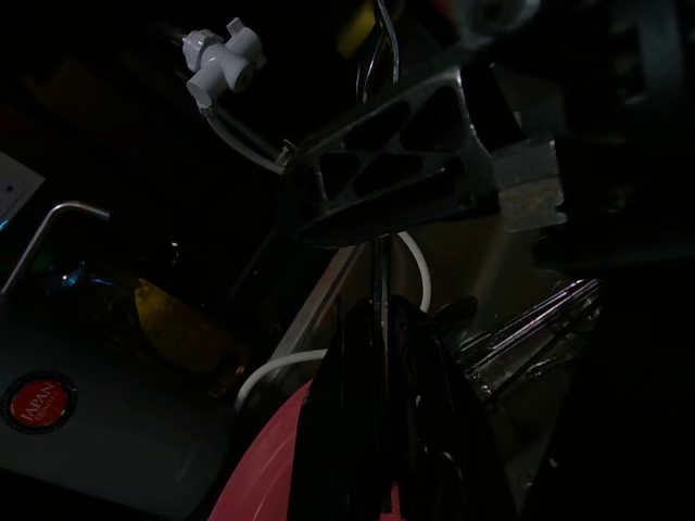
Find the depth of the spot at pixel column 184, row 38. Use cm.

Around 38.8 centimeters.

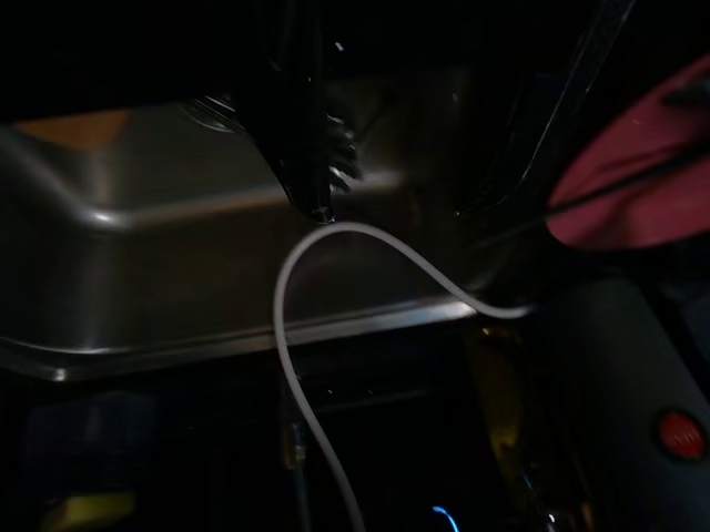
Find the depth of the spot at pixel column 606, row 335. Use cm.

Around 42.0 centimeters.

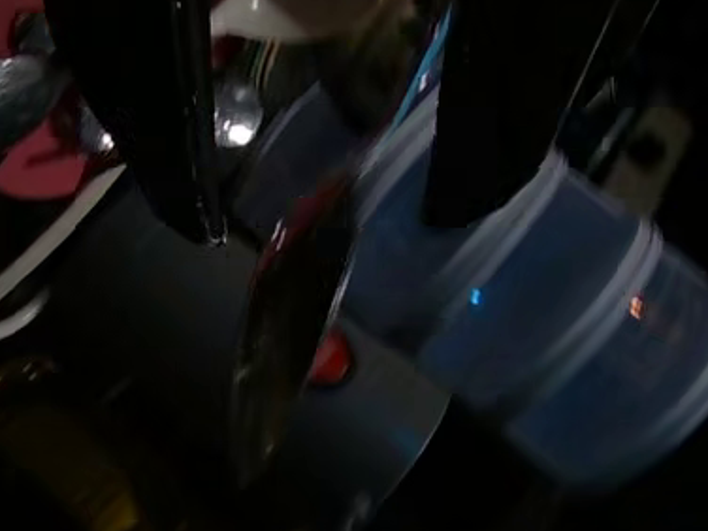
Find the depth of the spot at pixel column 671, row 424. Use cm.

Around 57.2 centimeters.

